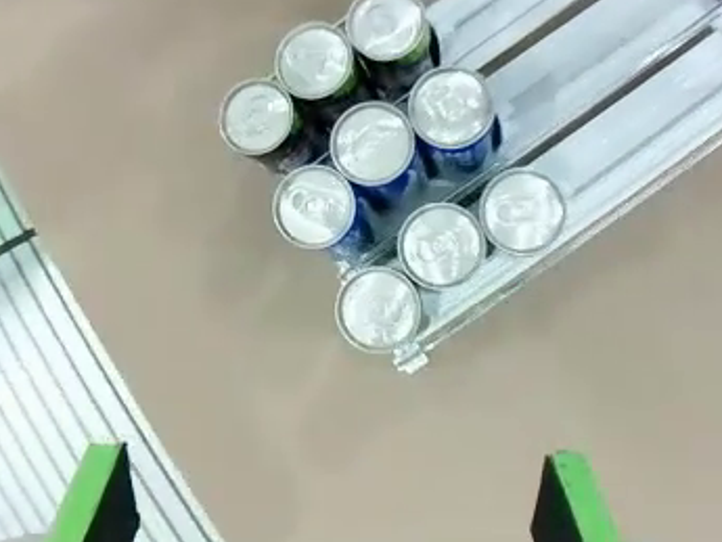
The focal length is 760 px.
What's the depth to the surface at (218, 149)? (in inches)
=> 24.3 in
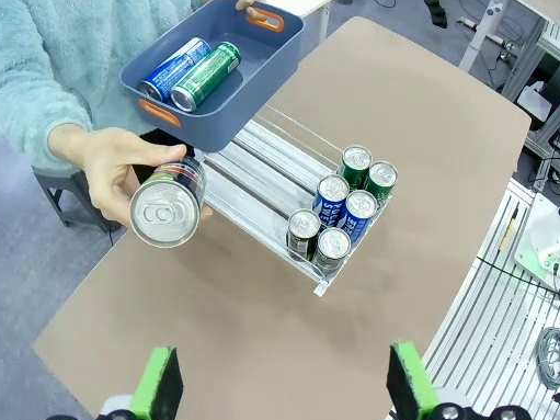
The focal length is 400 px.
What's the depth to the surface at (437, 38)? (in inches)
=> 95.6 in
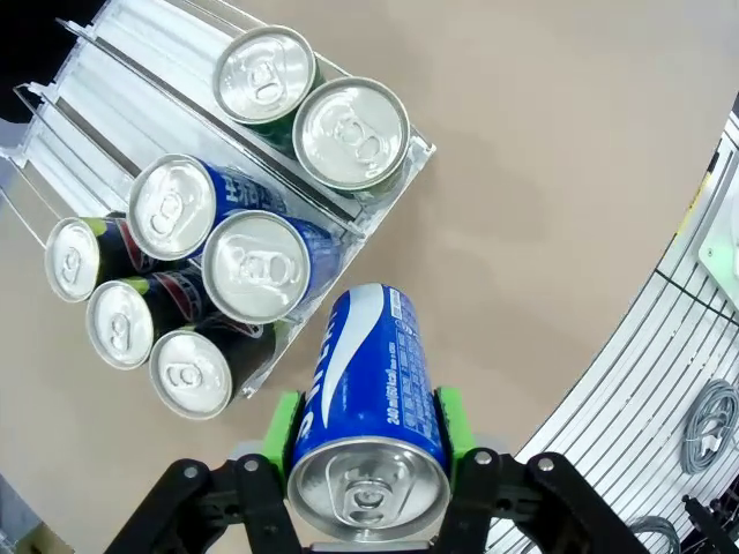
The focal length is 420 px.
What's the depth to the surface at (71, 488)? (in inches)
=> 14.7 in
